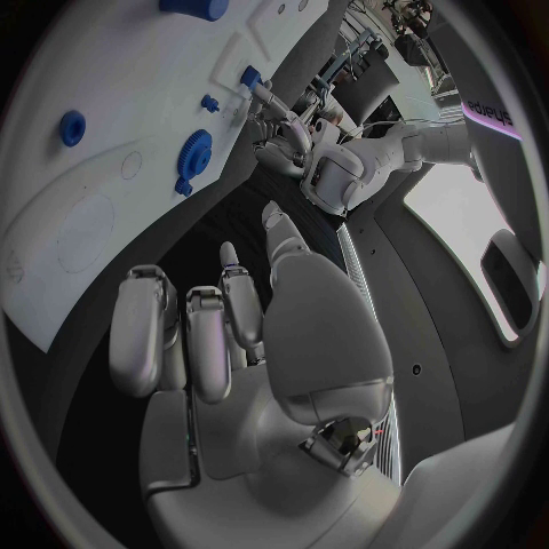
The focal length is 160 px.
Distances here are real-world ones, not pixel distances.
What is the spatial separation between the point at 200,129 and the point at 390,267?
207.9cm

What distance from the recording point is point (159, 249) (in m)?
0.259

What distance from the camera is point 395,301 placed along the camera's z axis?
1.346 m

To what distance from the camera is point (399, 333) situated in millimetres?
1176

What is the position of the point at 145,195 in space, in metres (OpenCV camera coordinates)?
(-0.144, -0.074, 0.137)

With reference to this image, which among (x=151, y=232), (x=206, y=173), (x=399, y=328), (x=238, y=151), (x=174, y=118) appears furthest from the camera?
(x=399, y=328)

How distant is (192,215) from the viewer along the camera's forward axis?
1.097 feet

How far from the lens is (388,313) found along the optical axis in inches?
54.04

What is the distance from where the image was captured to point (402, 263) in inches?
55.39

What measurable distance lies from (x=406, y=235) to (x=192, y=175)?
221.3 centimetres

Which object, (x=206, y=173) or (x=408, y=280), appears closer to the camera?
(x=206, y=173)

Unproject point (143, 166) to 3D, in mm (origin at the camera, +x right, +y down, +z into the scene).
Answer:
(-126, -86, 109)

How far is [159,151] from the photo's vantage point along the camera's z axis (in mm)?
119

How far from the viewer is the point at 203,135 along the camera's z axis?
157 mm

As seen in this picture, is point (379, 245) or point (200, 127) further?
point (379, 245)

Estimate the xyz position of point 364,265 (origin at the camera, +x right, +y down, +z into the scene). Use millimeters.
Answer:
(1321, -89, 1932)

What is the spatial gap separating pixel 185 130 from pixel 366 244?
244.9cm

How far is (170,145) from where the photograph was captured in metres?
0.130

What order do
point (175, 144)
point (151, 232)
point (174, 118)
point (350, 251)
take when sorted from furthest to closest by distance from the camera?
1. point (350, 251)
2. point (151, 232)
3. point (175, 144)
4. point (174, 118)

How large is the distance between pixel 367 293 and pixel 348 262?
25.25 inches

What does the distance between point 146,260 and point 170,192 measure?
4.52 inches

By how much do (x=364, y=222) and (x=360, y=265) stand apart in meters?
0.673

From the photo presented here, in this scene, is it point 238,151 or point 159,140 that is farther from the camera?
point 238,151
